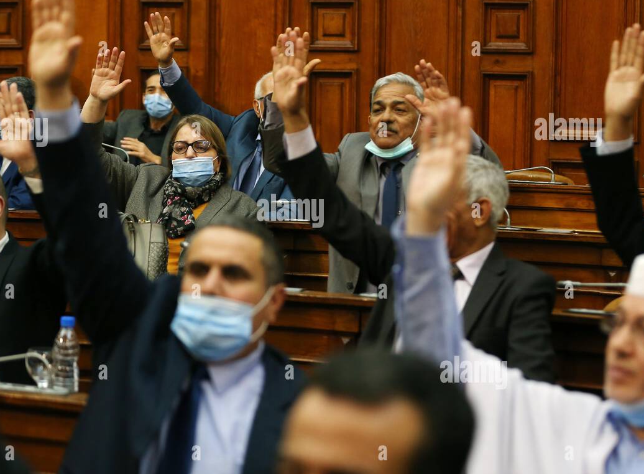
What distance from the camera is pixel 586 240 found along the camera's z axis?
151 inches

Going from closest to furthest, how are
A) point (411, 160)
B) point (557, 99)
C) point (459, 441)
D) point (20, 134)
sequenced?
point (459, 441), point (20, 134), point (411, 160), point (557, 99)

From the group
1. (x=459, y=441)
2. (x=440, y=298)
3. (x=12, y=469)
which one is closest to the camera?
(x=459, y=441)

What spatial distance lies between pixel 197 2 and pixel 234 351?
15.8 feet

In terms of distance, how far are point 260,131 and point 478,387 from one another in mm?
2295

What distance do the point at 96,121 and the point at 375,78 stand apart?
2222mm

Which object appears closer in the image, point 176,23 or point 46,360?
point 46,360

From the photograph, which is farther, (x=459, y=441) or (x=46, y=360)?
(x=46, y=360)

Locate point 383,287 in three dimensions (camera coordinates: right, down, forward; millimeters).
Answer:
(162, 131, 2705)

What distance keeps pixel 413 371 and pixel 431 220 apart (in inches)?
20.3

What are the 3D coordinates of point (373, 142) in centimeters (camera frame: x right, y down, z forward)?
(20, -37, 403)

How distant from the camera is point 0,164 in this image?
191 inches

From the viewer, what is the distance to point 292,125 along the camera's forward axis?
2.87 meters

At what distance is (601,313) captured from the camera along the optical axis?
289 centimetres

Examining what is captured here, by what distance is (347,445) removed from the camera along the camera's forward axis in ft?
3.70

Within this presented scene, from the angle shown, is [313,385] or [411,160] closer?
[313,385]

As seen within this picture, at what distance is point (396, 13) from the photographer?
20.5 ft

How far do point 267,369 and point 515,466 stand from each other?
508 mm

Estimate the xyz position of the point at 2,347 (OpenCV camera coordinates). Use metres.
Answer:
(-0.95, 0.33, 3.03)

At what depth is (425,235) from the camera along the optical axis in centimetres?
166

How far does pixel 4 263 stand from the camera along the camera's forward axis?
3153mm

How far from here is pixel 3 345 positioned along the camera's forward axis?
303 centimetres

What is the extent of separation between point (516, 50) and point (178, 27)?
2085mm
